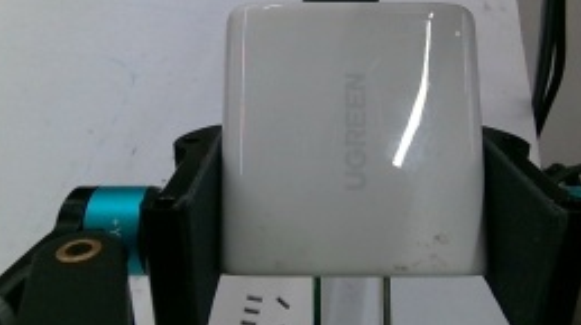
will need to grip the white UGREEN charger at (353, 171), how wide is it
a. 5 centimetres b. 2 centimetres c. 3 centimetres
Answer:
a.
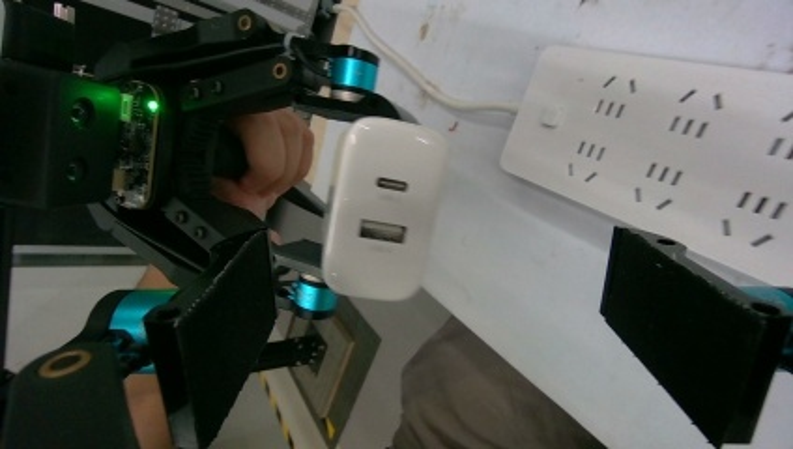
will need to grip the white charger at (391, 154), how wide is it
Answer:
3 centimetres
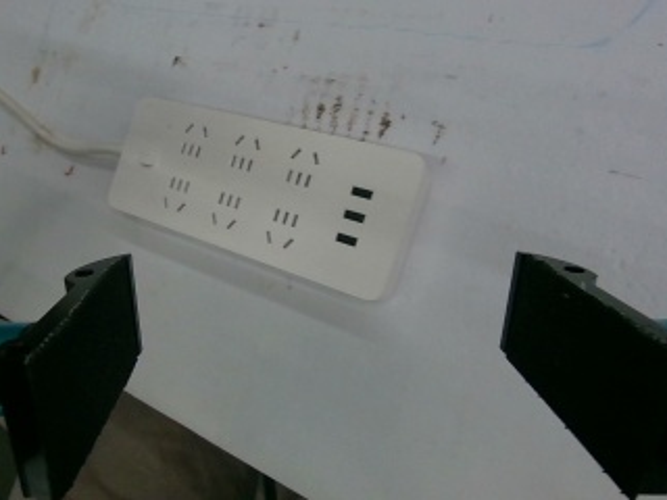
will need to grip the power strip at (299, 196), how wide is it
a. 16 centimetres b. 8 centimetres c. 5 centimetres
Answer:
b.
